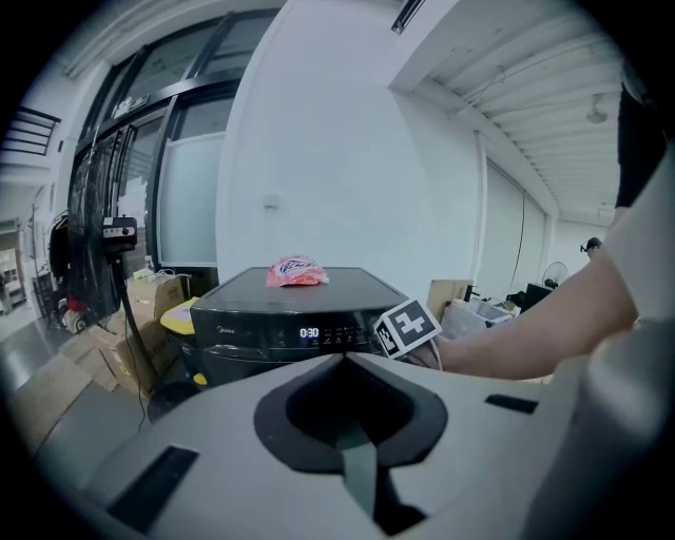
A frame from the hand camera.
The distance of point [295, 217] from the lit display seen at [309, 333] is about 841 mm.
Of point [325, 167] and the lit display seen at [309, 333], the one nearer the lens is the lit display seen at [309, 333].
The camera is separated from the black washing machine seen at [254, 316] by 318 mm.
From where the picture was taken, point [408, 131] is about 965 mm away.
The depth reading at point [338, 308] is 363 mm.
